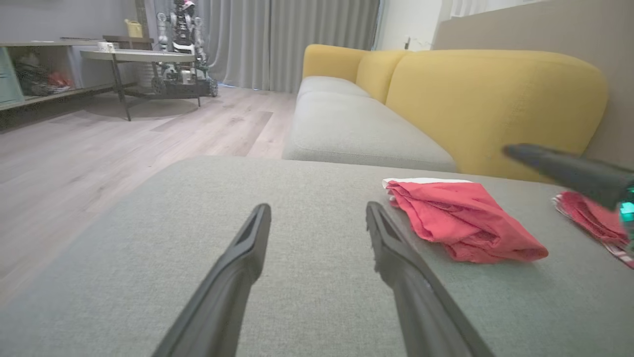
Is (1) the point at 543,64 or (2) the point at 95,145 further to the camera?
(2) the point at 95,145

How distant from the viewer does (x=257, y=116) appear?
2289 mm

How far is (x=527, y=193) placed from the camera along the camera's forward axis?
0.506 meters

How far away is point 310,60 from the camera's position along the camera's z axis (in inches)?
110.01

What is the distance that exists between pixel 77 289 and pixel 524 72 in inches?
39.12

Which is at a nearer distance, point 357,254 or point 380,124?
point 357,254

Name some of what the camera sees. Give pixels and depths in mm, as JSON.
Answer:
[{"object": "red garment", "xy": [460, 218], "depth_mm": 305}, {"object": "low table", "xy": [139, 57], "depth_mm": 1717}]

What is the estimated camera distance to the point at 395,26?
258.5cm

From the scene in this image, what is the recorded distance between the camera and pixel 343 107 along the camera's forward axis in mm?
1159

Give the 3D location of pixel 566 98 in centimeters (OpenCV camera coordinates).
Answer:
(67.0, -24.3, 61.4)

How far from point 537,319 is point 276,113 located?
2.514 m

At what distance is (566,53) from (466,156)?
0.518 meters

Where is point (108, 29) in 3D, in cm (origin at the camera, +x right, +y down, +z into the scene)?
(-222.4, -170.5, 243.1)

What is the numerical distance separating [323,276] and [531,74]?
782 millimetres

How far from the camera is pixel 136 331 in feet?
0.664

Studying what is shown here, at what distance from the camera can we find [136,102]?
226.1 centimetres

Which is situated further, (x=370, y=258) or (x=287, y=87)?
(x=287, y=87)

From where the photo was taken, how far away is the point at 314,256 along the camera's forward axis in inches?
11.25
